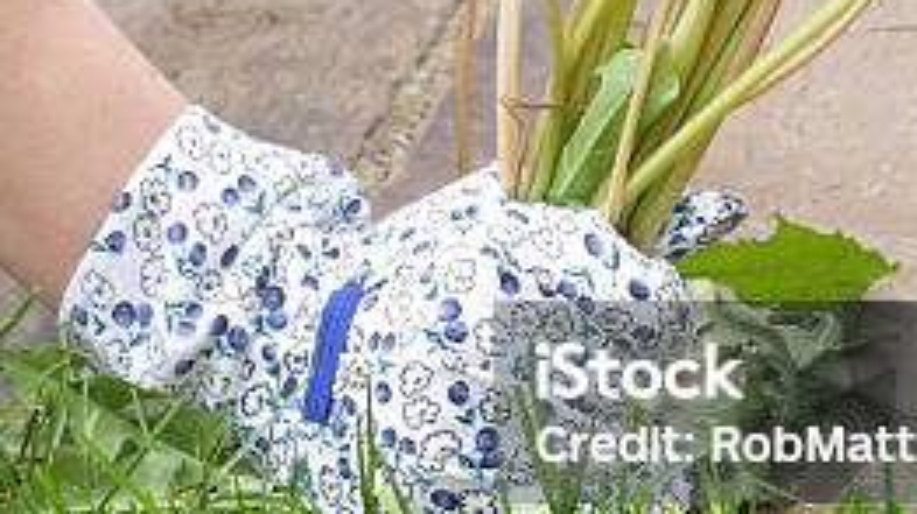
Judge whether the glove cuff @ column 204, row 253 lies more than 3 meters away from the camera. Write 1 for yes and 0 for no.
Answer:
0
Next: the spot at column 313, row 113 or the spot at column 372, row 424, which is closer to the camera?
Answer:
Should be the spot at column 372, row 424.
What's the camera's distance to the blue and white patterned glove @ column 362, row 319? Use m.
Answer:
Somewhere near 1.44 meters.
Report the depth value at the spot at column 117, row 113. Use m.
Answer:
Its depth is about 1.47 meters.
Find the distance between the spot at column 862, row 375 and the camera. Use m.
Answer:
Close to 1.46 meters.
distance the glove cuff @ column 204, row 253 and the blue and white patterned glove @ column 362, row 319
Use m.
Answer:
roughly 0.05 meters
